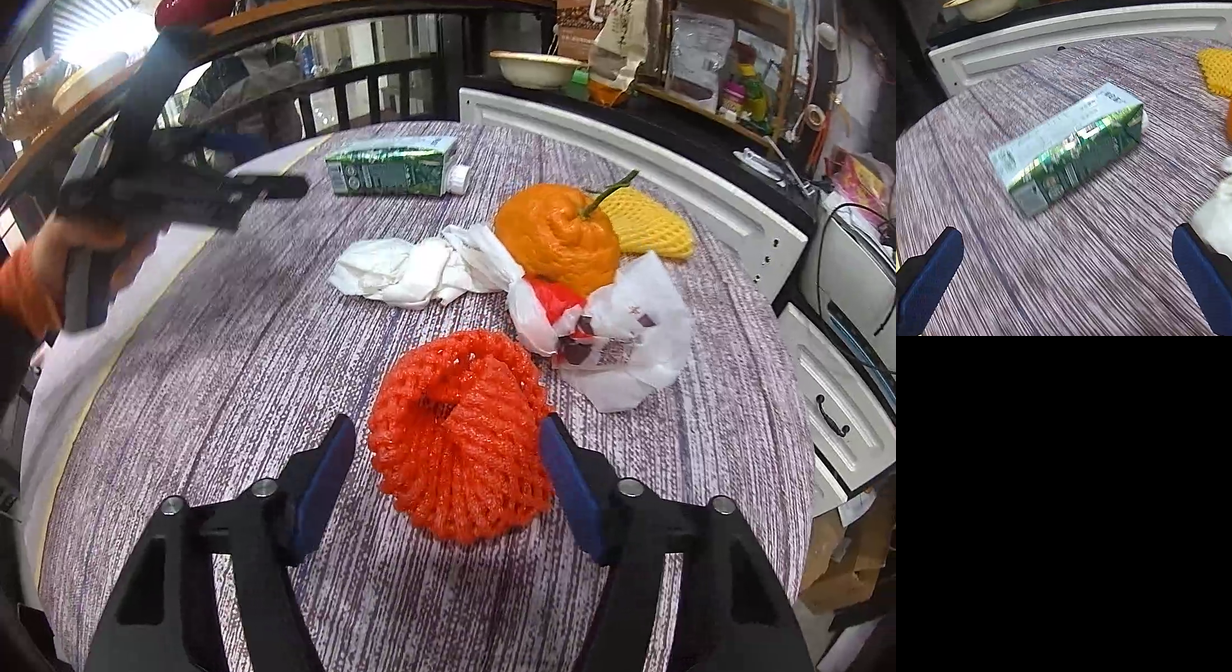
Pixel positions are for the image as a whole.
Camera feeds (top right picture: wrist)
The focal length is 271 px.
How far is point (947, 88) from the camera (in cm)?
68.6
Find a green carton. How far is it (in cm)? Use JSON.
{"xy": [1074, 148], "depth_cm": 19.2}
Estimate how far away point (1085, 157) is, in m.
0.200
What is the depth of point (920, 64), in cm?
103.8
